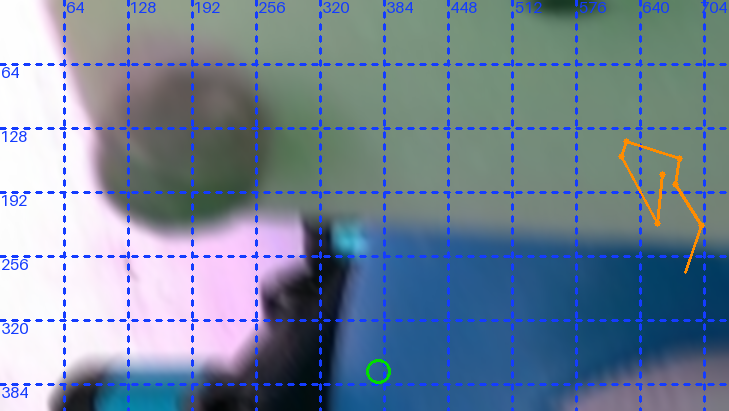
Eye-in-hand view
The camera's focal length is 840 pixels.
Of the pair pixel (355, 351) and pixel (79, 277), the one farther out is pixel (79, 277).
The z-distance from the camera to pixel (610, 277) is 7.6 cm.
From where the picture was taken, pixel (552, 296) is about 7.7 cm away.
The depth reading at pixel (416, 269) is 8.4 cm.
